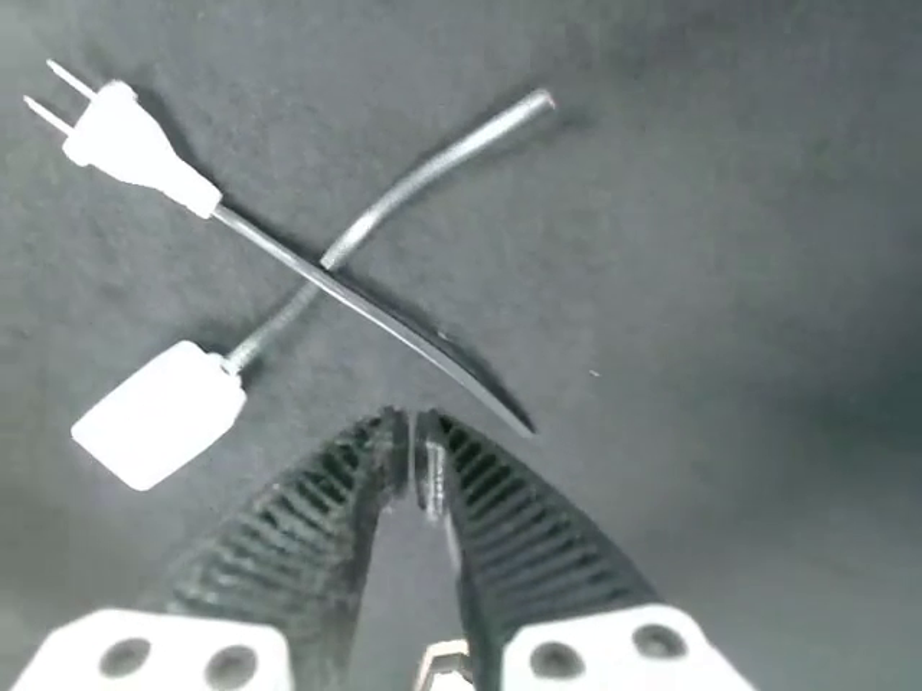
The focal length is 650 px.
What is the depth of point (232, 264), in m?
0.205
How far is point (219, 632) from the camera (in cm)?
7.6
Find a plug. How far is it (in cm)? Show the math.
Pixel: (123, 128)
Edge pixels: (111, 176), (141, 106)
Size in pixels = sqrt((141 - 111)**2 + (176 - 106)**2) = 76 px
Physical size ~ 2.3 cm
Depth = focal length * physical size / size in pixels = 650 * 2.3 / 76 = 19.7 cm
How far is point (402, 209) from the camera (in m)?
0.195
